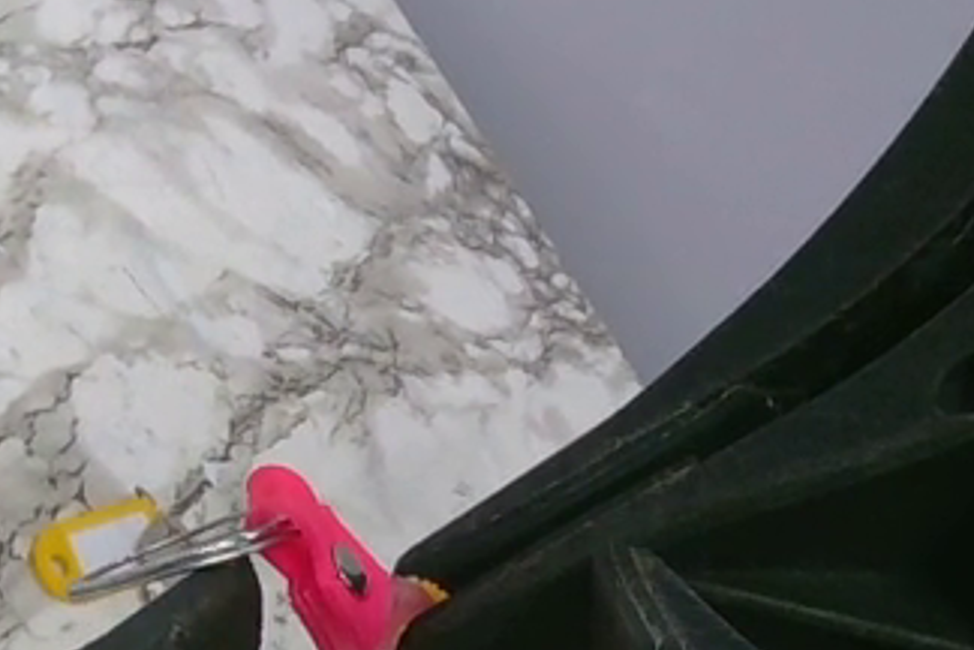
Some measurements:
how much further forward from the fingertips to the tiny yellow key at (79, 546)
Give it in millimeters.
91

